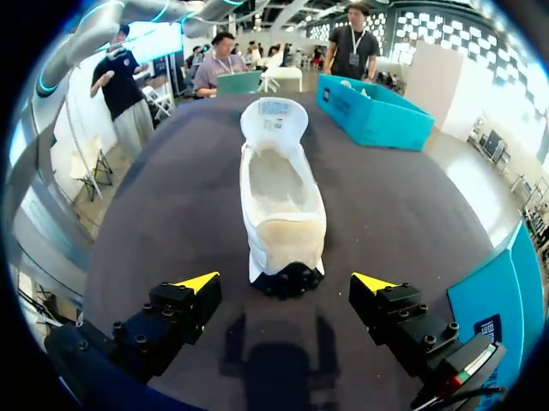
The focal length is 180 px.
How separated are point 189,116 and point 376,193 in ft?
2.262

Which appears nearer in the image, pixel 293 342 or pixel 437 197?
pixel 293 342

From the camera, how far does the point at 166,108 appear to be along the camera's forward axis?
8.152 feet

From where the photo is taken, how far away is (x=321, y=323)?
0.182m

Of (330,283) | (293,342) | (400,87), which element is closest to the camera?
(293,342)

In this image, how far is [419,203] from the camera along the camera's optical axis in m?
0.318

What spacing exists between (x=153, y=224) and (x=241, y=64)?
69.93 inches

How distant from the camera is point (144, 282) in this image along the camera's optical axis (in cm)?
18.8

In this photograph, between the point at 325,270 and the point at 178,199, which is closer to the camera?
the point at 325,270

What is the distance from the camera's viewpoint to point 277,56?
311.9 cm

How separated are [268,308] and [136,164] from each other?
0.495m

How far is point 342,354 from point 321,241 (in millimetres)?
148

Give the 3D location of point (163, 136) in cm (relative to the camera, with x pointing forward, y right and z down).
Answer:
(46.0, -40.8, -24.6)

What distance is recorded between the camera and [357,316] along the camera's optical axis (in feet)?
0.608

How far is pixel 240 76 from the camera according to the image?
41.05 inches

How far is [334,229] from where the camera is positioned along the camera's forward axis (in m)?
0.268

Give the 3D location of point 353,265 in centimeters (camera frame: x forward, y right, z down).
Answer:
(23.1, 9.4, 7.7)

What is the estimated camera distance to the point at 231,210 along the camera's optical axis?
0.281 meters

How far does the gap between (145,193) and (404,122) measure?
67.9 cm

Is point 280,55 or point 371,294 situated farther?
point 280,55

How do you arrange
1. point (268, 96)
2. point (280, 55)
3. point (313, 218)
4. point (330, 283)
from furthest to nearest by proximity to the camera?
point (280, 55) → point (268, 96) → point (330, 283) → point (313, 218)

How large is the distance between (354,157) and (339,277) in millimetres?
300

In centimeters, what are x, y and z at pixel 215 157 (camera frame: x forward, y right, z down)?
(37.2, -15.9, -11.8)
